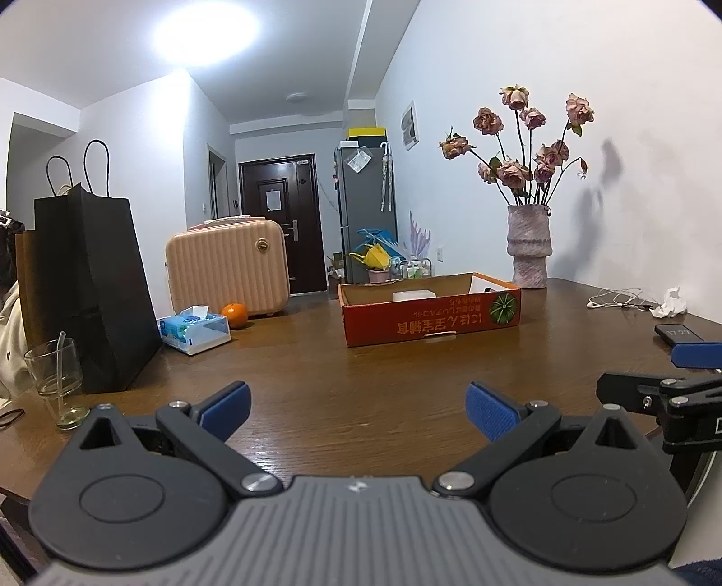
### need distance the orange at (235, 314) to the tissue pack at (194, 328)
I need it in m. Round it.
About 0.15 m apart.

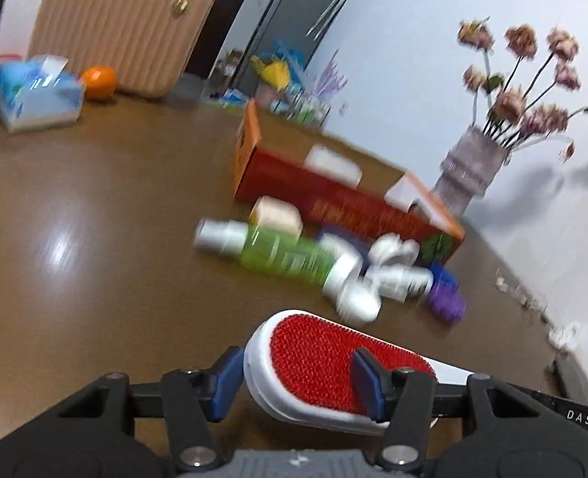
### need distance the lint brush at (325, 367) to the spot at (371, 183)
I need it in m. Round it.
About 0.54 m apart.

